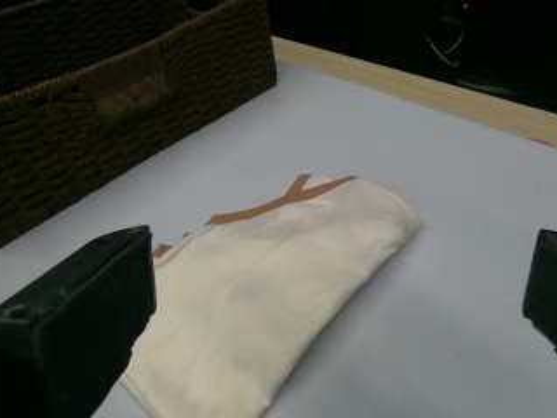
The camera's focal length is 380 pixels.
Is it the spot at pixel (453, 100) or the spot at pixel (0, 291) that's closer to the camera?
spot at pixel (0, 291)
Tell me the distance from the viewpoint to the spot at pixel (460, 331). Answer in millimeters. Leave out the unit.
241
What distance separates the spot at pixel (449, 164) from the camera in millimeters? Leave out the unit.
353
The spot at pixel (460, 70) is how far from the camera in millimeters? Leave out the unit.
1643
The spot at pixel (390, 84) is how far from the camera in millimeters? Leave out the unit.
518
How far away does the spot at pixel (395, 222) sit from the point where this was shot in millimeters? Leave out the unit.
289
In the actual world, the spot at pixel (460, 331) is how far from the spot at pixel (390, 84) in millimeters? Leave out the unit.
378
